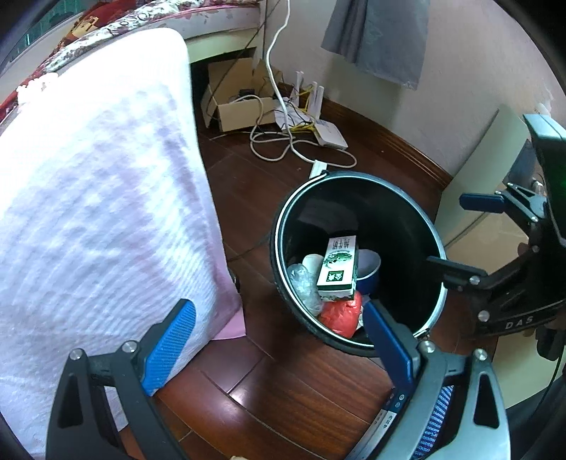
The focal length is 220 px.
The estimated depth of the dark wood floor at (x=283, y=396) from the camera is 346 millimetres.
The distance of the dark wood floor at (x=283, y=396) from the cardboard box at (x=241, y=106) is about 812 millimetres.
Depth-wise, the cardboard box at (x=241, y=106) exceeds point (x=347, y=360) by 231 millimetres.
